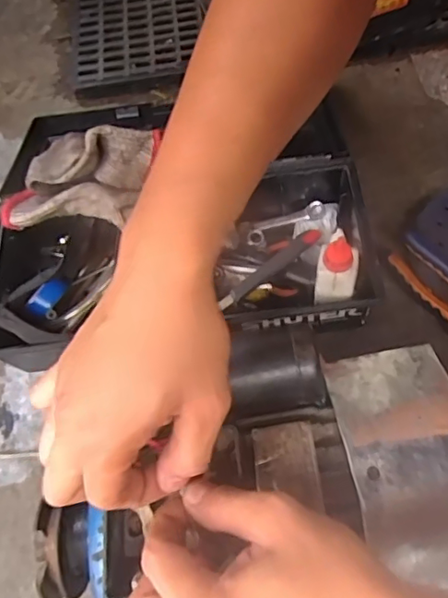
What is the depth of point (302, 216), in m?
0.620
